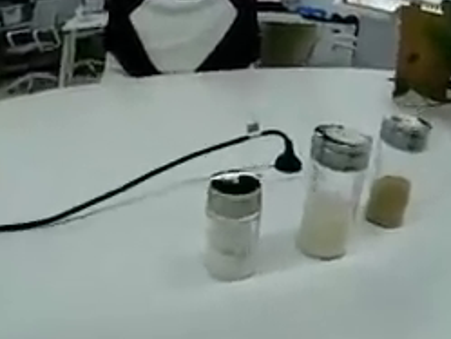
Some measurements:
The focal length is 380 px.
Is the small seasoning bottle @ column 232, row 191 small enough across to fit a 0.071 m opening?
Yes.
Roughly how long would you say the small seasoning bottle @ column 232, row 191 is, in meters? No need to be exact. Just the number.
0.10
